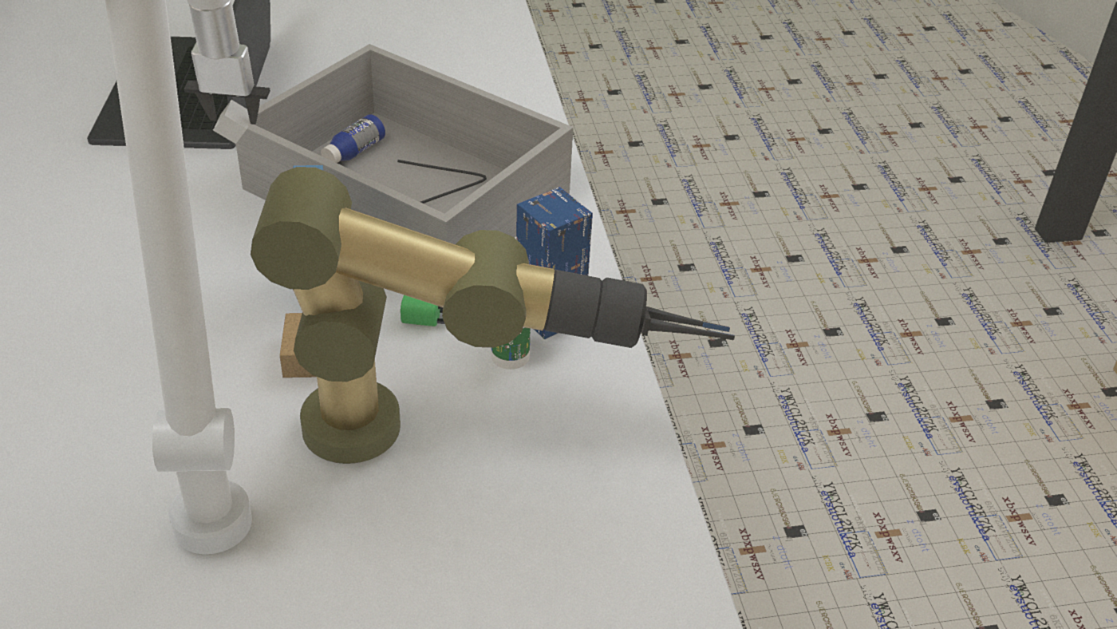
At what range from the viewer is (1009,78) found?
3788mm

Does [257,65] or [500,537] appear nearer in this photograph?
[500,537]

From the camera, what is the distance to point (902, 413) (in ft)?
8.75

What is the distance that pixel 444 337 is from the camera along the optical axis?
166.5cm

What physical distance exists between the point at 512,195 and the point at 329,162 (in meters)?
0.26

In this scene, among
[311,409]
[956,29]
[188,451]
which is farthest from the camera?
[956,29]

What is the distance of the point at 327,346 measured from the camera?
4.509ft

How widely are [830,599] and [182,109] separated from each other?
1.43 m

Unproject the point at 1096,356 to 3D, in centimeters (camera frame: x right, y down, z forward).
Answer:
(122.3, 9.5, 283.5)

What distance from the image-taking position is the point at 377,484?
1.47 meters

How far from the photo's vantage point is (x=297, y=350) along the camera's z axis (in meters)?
1.38

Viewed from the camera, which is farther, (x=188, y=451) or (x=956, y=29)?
(x=956, y=29)

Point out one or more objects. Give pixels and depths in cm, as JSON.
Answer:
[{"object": "block", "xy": [233, 121], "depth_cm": 155.7}]

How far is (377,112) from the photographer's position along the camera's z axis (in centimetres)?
207.3

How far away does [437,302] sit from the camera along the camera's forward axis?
1.37 meters

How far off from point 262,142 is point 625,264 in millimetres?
1354

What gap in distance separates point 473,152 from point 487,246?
634 millimetres

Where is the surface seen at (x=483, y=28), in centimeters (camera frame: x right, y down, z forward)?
(-14.0, -53.2, 232.0)
